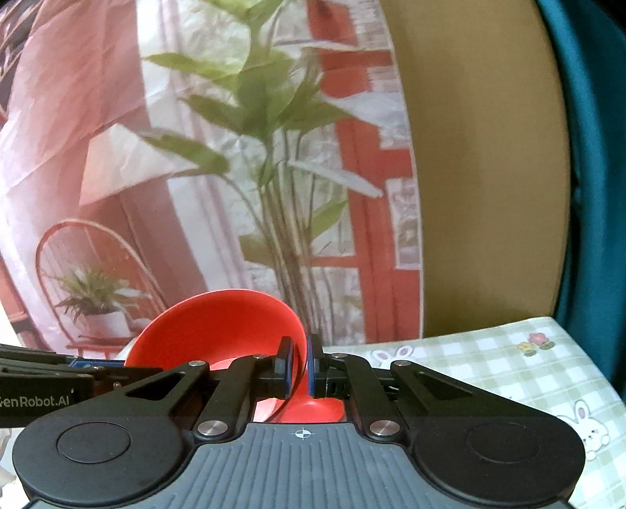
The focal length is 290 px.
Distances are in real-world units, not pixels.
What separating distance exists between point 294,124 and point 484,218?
13.55 inches

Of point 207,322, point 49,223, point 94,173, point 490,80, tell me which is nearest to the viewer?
point 207,322

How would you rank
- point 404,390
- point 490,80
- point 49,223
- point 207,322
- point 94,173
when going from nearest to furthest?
1. point 404,390
2. point 207,322
3. point 490,80
4. point 94,173
5. point 49,223

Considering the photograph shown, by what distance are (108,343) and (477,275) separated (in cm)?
89.4

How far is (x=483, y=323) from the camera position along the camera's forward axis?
1.612 ft

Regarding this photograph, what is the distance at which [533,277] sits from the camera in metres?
0.422

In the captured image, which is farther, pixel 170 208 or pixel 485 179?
pixel 170 208

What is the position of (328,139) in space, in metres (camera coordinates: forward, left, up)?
(0.394, -0.043, 0.194)

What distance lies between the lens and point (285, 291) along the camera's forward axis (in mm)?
525

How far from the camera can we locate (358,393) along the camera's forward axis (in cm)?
7.1

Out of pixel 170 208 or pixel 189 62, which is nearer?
pixel 189 62

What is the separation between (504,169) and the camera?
0.373 meters

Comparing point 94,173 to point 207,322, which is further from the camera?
point 94,173

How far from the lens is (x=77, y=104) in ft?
1.218

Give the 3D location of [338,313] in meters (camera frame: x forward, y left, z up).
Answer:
(0.525, -0.072, -0.072)

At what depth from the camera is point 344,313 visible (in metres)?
0.522

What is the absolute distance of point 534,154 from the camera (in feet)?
1.121

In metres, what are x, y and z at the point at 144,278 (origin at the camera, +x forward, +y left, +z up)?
(0.549, 0.320, -0.010)

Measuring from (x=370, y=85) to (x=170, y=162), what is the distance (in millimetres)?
336

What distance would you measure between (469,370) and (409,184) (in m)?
0.298

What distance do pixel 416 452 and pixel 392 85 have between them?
442 millimetres

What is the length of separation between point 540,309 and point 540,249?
12.8cm

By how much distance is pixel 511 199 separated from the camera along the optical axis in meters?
0.389
